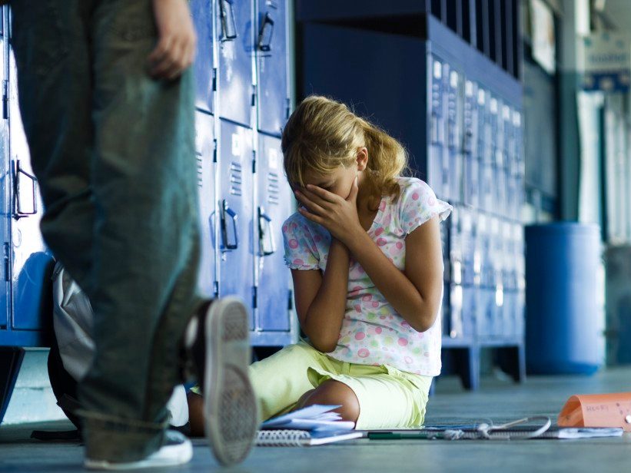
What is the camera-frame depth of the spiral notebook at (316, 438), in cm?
256.2
